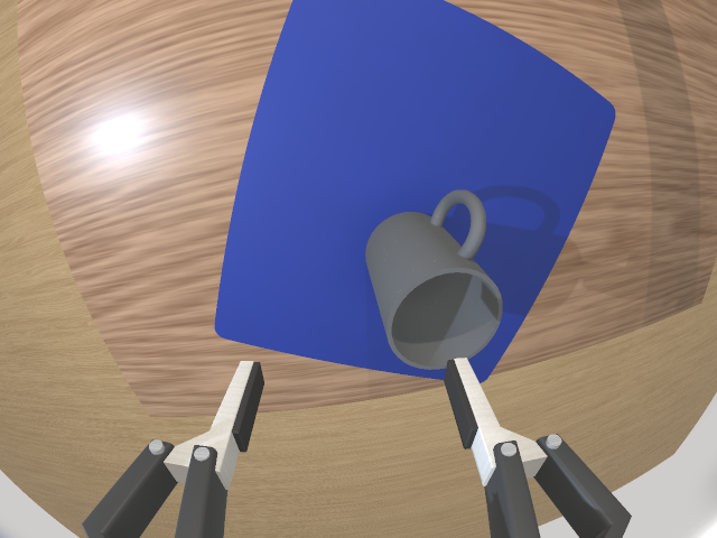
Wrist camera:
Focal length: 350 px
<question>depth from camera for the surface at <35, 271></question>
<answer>roughly 1.151 m</answer>
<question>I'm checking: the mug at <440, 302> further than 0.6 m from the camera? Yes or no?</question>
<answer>no</answer>
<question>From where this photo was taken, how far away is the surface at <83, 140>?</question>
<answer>roughly 0.226 m</answer>
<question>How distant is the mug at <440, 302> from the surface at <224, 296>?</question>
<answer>roughly 0.194 m</answer>
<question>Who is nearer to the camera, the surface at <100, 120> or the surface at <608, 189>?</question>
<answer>the surface at <100, 120></answer>
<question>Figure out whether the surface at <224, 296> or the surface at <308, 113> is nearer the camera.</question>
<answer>the surface at <308, 113></answer>
